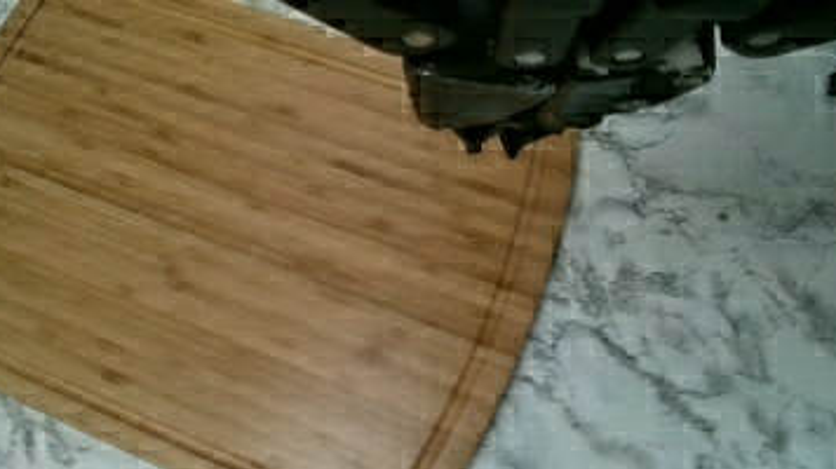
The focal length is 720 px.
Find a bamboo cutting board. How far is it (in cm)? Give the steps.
Position in the image: (210, 256)
Opposite edges: (133, 451), (323, 35)
Span in the image = √((323 - 133)² + (451 - 35)²) = 457 px
Real span ≈ 29.1 cm
Distance from the camera = focal length · real span / span in the image = 720 · 29.1 / 457 = 45.8 cm
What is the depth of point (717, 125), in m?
0.452
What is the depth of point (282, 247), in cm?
45.1
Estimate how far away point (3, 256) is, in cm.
47.4
